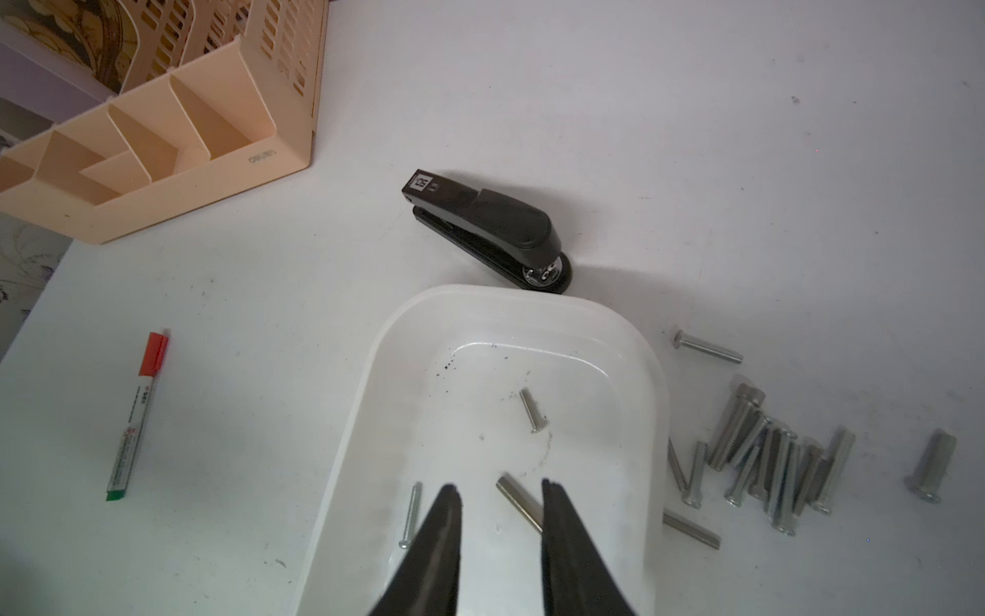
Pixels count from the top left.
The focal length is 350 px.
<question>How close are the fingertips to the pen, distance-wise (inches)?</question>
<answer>15.9 inches</answer>
